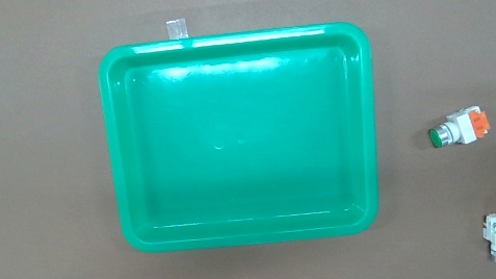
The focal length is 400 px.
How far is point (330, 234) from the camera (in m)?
0.524
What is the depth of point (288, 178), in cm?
53.7
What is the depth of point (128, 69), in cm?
50.8
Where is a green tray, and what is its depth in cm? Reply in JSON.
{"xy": [242, 132], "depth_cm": 52.7}
